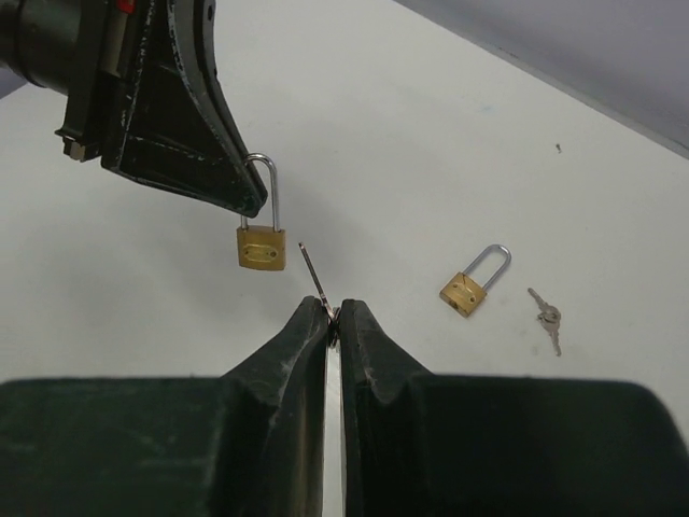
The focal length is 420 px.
How far into the scene is pixel 216,211, counting from the camera, in inches?
16in
How far into the scene is pixel 410,204, counting from the camera, in inches?
16in
Please tell me the depth of pixel 510,344 as seen from the camera. Use inches.
13in
